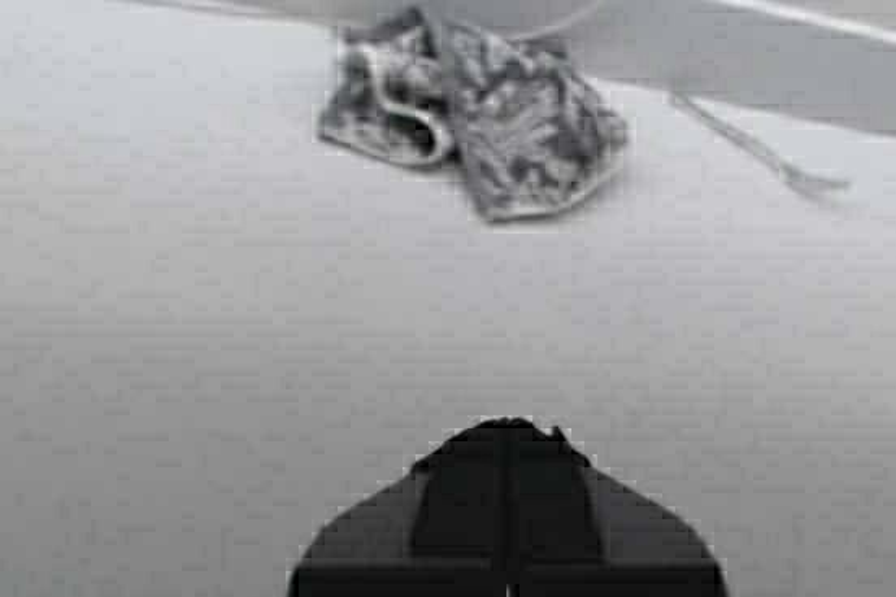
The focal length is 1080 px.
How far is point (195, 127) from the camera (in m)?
0.720
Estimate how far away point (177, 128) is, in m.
0.714
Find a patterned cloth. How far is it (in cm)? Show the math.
Pixel: (434, 90)
Edges: (336, 85), (620, 153)
Span in pixels = √((620 - 336)² + (153 - 85)²) = 292 px
True span ≈ 20.9 cm
Distance from the camera = focal length × true span / span in pixels = 1080 × 20.9 / 292 = 77.3 cm
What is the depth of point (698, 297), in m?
0.760
